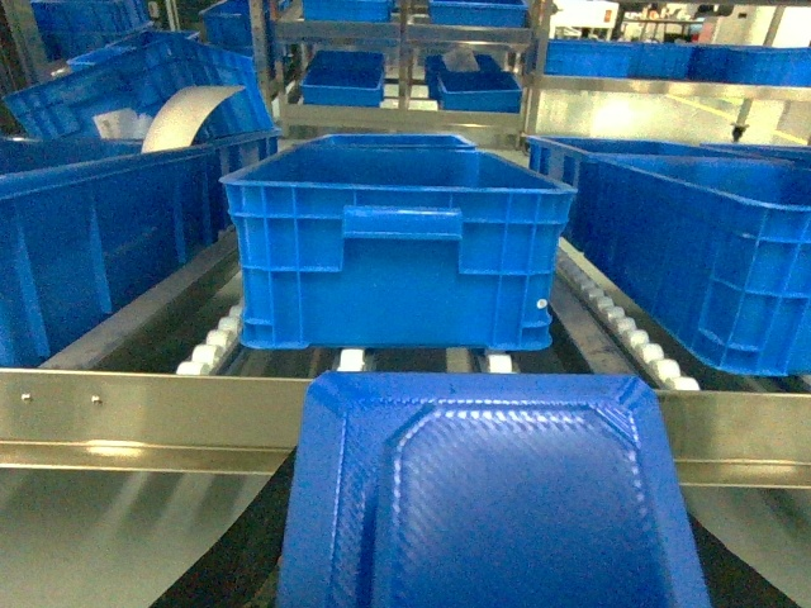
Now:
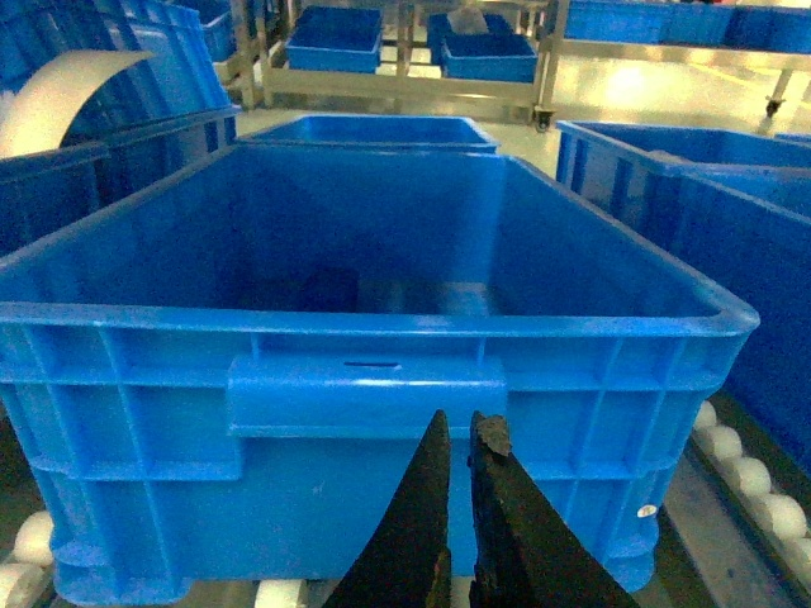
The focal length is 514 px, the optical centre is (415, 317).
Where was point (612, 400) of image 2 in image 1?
[513, 231]
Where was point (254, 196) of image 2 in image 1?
[308, 181]
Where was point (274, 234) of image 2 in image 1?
hidden
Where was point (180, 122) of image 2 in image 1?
[247, 136]
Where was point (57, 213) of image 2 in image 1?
[188, 187]
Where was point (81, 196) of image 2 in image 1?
[199, 179]
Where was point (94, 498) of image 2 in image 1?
[273, 282]
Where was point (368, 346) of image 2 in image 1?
[402, 199]
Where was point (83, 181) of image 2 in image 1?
[202, 167]
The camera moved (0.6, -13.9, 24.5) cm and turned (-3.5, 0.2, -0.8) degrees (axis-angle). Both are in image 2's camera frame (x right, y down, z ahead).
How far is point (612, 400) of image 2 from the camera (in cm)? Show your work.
In image 1: (513, 231)
Lens distortion: small
Without the rotation = (513, 231) rotated by (3.5, -0.2, 0.8) degrees = (514, 200)
Parallax in y = 200 - 400 = -200 px
Pixels from centre = 200 - 317 = -117 px
Depth = (focal length * move down - pixels from centre * move ahead) / parallax = (514 * (-13.9) - (-117) * 24.5) / (-200) = (-7144.6 - (-2866.5)) / (-200) = -4278.1 / (-200) = 21.4 cm
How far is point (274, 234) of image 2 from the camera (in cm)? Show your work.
In image 1: hidden, so can't triangulate
Depth ≈ 58.4 cm
